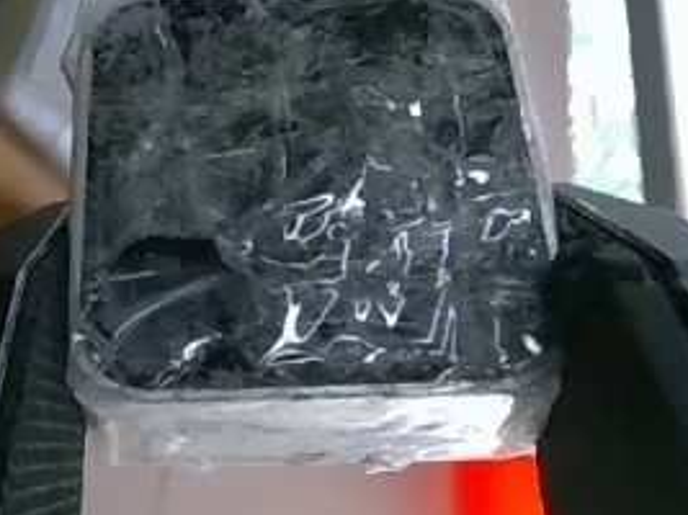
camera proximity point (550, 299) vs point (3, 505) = point (3, 505)
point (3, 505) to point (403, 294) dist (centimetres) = 3.8
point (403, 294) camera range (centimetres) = 8.8
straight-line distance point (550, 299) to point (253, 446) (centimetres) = 2.9
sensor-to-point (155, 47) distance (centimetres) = 9.5
